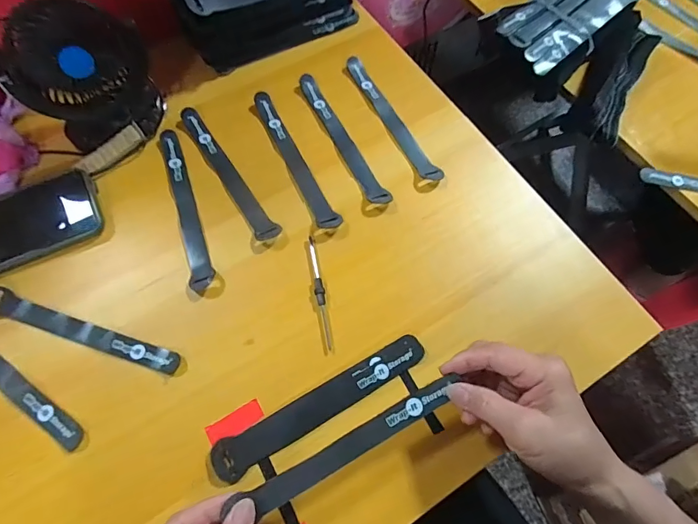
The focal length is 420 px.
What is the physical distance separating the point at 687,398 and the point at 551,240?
0.81 m

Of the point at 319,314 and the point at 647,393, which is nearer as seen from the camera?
the point at 319,314

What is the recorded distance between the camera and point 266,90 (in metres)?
0.50

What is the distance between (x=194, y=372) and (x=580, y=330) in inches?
13.95

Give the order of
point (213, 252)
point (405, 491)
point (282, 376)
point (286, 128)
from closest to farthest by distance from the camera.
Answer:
point (405, 491) → point (282, 376) → point (213, 252) → point (286, 128)

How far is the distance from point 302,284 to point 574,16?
504 mm

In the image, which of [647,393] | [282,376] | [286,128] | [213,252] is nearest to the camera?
[282,376]

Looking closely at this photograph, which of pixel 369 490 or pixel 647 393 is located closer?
pixel 369 490

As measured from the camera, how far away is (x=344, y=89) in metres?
0.50

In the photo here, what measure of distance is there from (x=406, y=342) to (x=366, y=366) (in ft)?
0.14

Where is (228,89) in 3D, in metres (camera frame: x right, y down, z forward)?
(-0.143, -0.206, 0.495)

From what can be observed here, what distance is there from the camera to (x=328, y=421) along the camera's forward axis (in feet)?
1.18

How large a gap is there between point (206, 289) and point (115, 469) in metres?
0.16

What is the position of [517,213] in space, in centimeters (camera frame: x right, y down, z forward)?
(17.5, -5.1, 43.3)

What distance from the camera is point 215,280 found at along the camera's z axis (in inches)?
15.89

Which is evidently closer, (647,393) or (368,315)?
(368,315)

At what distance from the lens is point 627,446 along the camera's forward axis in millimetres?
829

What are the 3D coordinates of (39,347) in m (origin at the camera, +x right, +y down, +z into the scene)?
(-0.282, 0.078, 0.381)

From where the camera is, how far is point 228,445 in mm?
350

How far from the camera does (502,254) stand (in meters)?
0.42

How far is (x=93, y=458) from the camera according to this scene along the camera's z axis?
1.140 ft

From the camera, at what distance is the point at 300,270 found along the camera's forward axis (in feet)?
1.35

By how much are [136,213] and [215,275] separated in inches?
4.63
